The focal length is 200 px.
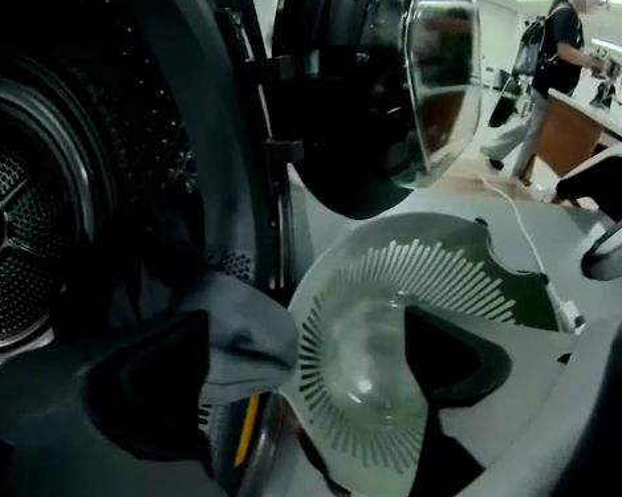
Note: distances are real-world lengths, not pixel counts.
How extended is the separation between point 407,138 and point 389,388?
1.582ft

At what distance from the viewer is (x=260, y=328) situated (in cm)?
18.0

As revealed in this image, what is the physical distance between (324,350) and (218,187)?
0.397 metres

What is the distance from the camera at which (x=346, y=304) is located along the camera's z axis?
461 millimetres

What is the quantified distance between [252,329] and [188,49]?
0.703 ft

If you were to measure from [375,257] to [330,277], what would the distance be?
0.322 ft

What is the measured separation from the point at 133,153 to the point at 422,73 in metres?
0.440

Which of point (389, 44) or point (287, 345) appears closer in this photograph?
point (389, 44)

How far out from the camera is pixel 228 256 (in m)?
0.198

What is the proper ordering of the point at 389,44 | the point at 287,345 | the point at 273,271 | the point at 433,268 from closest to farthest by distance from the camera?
1. the point at 389,44
2. the point at 287,345
3. the point at 273,271
4. the point at 433,268

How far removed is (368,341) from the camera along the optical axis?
459 millimetres

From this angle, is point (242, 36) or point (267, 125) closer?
point (242, 36)

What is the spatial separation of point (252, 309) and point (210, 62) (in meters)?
0.195

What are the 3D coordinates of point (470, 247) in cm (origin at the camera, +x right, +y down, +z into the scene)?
(25.7, 0.6, 27.8)

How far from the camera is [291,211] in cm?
22.5

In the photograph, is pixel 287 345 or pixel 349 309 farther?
pixel 349 309

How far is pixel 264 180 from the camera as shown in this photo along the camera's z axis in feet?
0.561

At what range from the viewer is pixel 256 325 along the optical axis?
0.588 ft

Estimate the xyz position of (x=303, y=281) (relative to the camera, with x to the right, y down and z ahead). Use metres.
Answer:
(-0.009, 0.038, 0.230)

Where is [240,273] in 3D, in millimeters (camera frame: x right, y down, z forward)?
(-69, 26, 194)

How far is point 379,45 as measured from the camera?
0.098 meters

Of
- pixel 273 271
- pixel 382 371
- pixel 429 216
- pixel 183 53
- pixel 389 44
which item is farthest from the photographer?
pixel 382 371

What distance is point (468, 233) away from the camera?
266mm
